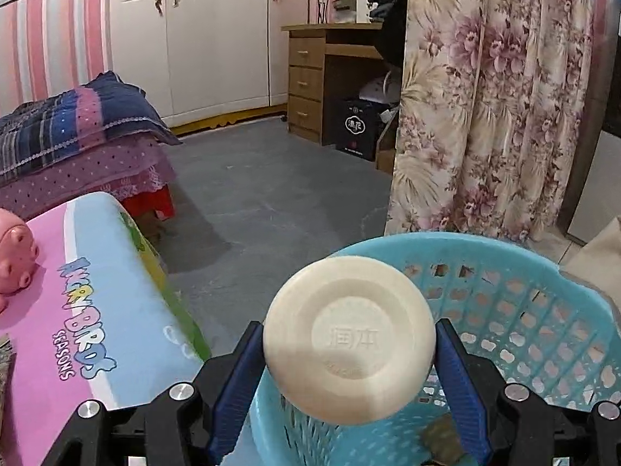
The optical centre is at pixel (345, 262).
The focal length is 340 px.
> Output the position of the round cream lid relative to the camera: x, y, z in centimeters, axes x forward, y left, z up.
(10.4, 0.0, -3.0)
